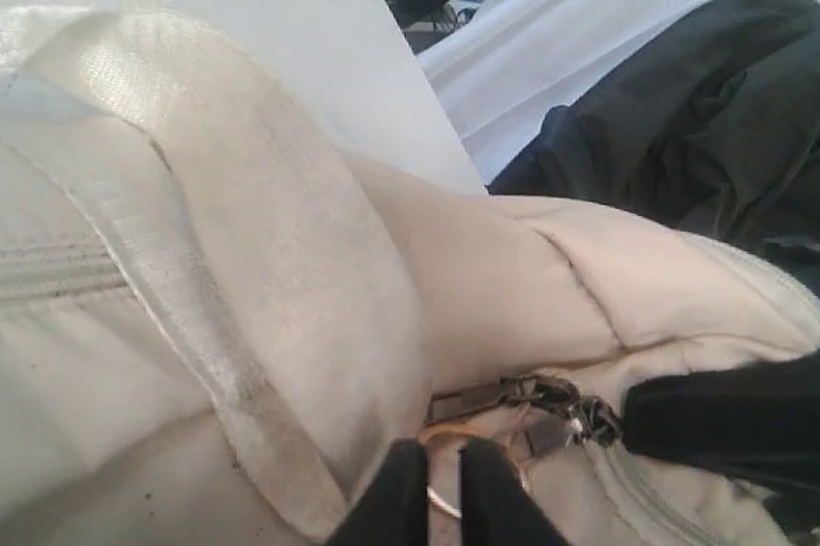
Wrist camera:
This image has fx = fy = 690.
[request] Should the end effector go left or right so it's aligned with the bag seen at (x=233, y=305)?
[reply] left
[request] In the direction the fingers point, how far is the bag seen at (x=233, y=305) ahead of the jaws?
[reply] 0.057 meters
